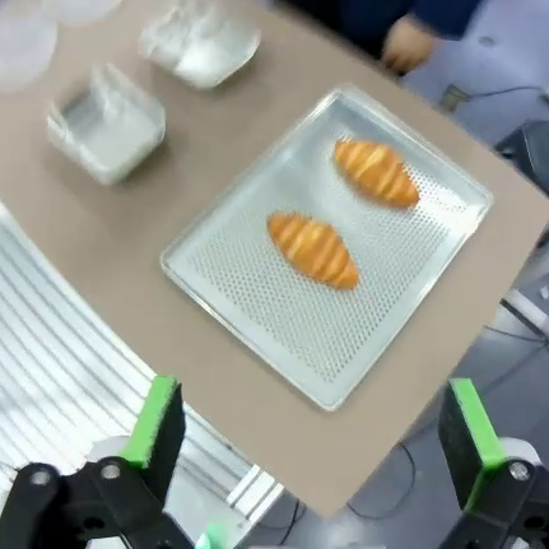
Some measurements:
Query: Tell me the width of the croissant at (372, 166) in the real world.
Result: Roughly 7.1cm.
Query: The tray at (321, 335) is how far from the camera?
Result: 60.3cm or so.
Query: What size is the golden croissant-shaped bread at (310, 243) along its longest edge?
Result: Somewhere around 14.1cm.
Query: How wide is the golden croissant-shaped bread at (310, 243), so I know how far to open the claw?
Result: 7.0cm
